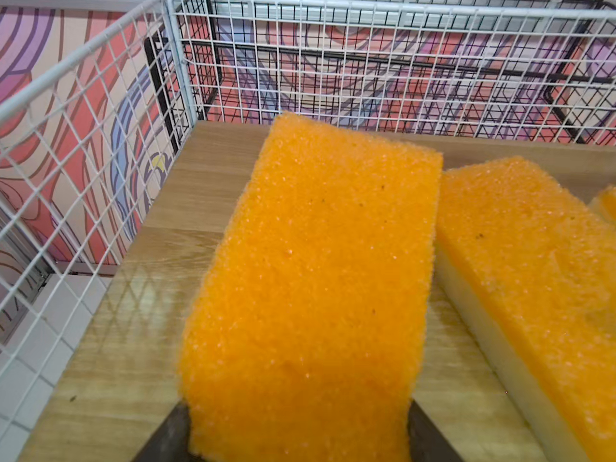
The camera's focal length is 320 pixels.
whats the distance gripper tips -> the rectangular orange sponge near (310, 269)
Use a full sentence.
The distance separating the rectangular orange sponge near (310, 269) from the fingertips is 40 millimeters.
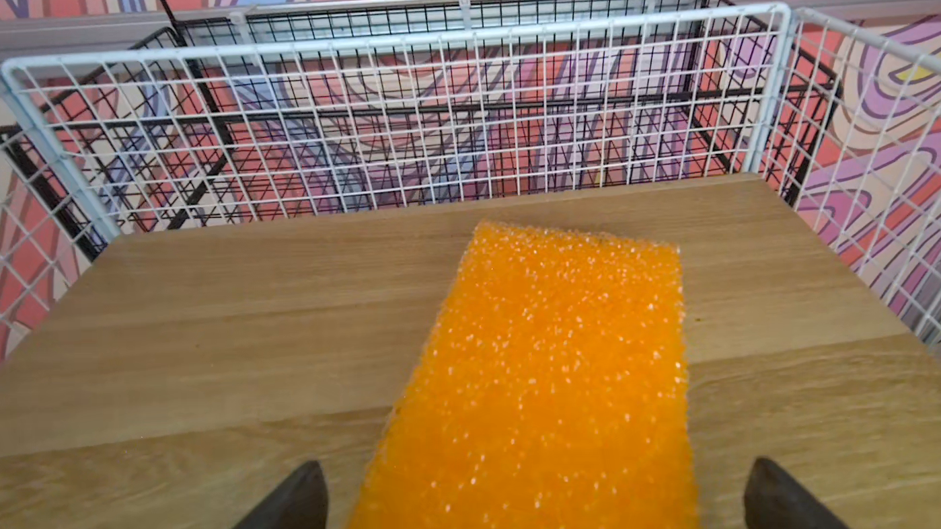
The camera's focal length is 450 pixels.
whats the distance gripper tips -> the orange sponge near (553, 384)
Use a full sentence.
The distance separating the orange sponge near (553, 384) from the fingertips is 23 millimeters.
